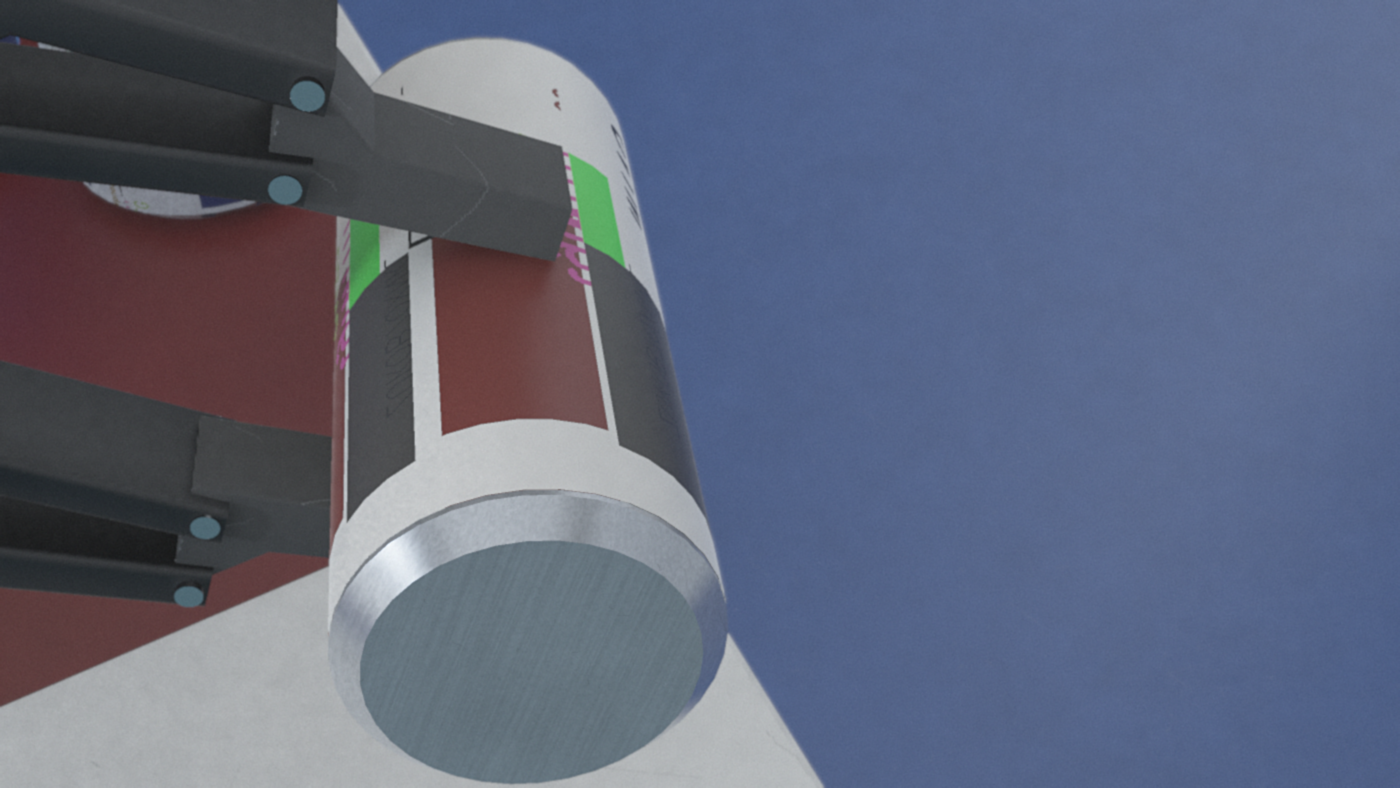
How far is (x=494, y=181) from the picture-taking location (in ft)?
0.869

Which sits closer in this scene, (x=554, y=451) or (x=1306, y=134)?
(x=554, y=451)

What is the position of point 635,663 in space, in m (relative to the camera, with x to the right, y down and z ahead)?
(-0.009, 0.036, 0.244)

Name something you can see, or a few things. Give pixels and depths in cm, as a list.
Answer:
- can [515, 465]: 23.4 cm

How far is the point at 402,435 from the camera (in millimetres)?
245

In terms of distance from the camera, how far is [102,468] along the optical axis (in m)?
0.285

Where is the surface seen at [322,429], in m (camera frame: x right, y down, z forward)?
(-0.087, 0.008, 0.423)

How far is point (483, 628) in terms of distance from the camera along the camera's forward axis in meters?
0.236

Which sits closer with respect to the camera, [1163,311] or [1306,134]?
[1163,311]

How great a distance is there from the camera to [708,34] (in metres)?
1.796

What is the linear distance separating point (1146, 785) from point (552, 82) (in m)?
0.968

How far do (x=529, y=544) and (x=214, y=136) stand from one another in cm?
7.6

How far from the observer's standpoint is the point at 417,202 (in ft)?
0.863

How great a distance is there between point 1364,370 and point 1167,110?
0.361 meters

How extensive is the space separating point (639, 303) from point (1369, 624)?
1120 mm

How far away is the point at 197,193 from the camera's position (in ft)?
0.834

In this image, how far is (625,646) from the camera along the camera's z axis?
0.793 ft

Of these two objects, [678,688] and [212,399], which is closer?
[678,688]
